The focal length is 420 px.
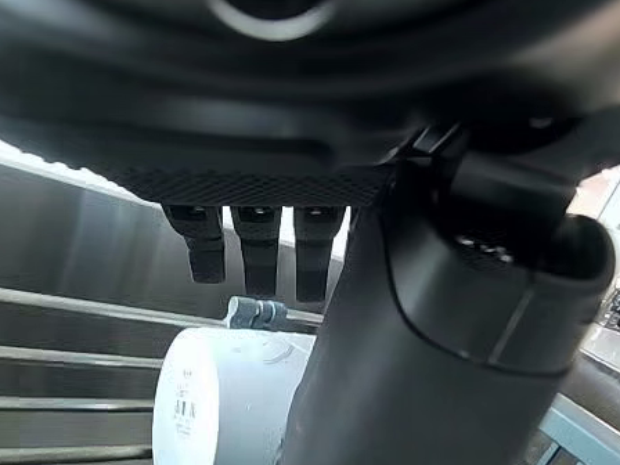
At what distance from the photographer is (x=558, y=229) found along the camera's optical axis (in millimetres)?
61

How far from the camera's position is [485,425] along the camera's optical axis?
6.1 cm

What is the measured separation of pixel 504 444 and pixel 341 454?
1.03 inches

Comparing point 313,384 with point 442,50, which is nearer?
point 442,50

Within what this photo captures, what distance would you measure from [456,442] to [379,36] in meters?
0.057

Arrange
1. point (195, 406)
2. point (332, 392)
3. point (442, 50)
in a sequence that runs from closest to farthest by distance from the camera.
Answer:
point (442, 50) < point (332, 392) < point (195, 406)

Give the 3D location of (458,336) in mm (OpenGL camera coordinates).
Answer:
(20, -14, -57)

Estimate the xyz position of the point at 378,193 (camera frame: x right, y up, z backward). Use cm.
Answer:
(1.2, 0.7, -7.2)

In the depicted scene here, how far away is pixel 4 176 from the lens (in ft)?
0.868

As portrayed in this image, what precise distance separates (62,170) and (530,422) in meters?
0.306

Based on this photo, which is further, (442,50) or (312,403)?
(312,403)

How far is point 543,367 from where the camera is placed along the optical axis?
0.187 ft

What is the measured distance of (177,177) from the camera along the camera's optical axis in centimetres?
7.6

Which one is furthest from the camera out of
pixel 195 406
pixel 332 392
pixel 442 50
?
pixel 195 406

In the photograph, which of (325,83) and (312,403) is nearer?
(325,83)

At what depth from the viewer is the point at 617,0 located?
0.143 ft

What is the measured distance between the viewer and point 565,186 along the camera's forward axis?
2.29 inches

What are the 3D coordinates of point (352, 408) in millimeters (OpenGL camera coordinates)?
(7, -29, -67)

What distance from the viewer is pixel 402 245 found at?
0.203ft

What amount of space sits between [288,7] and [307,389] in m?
0.064

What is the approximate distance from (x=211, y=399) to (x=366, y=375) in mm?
109

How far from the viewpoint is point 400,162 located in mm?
67

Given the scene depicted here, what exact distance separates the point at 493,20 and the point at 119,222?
303 mm
